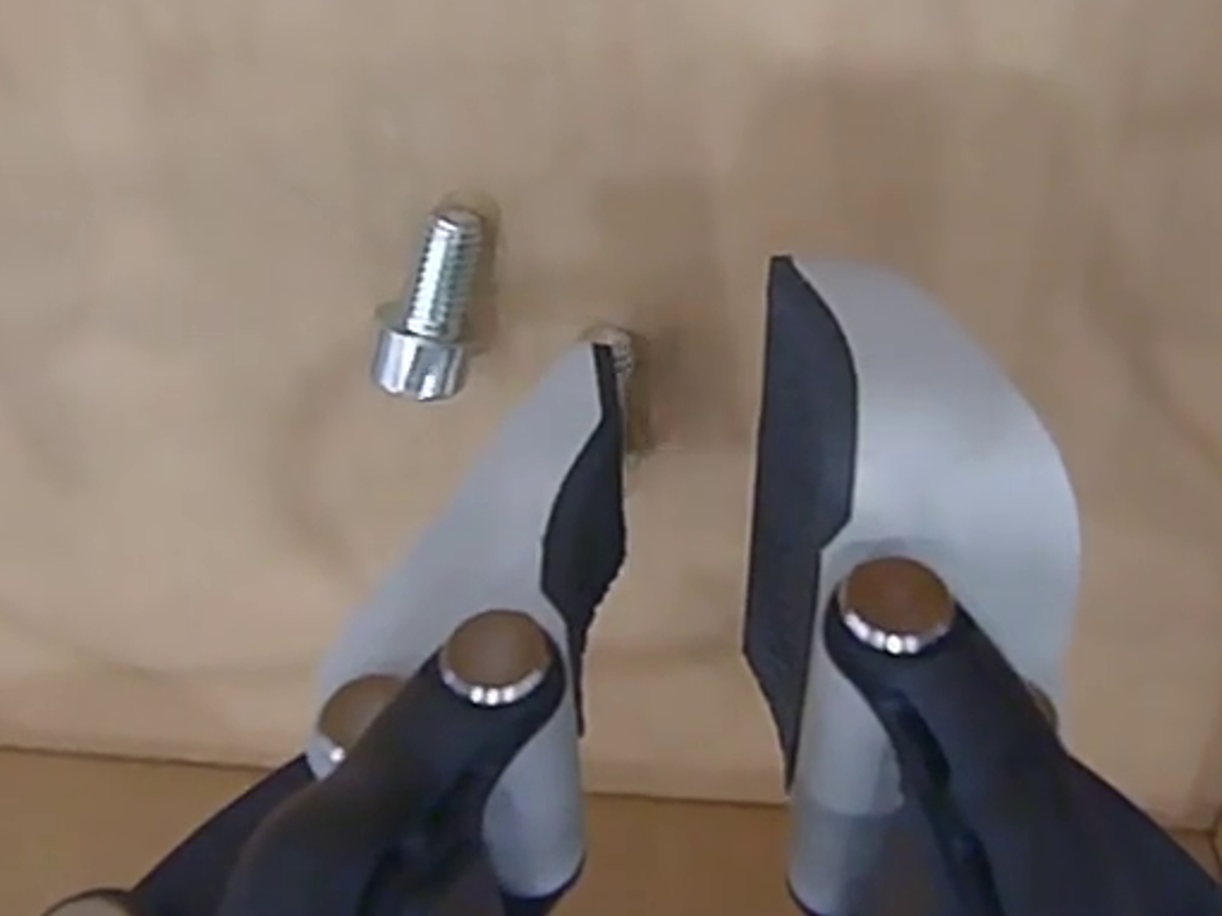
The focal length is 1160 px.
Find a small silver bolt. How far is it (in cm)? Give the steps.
Position in the image: (426, 336)
Endpoints: (414, 399), (443, 205)
Size in the image = sqrt((443 - 414)^2 + (399 - 205)^2) = 196 px
Physical size ≈ 2.4 cm
Distance = focal length * physical size / size in the image = 1160 * 2.4 / 196 = 14.2 cm
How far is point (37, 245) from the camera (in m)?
0.150
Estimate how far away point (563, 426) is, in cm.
11.4
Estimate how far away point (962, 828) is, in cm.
7.5
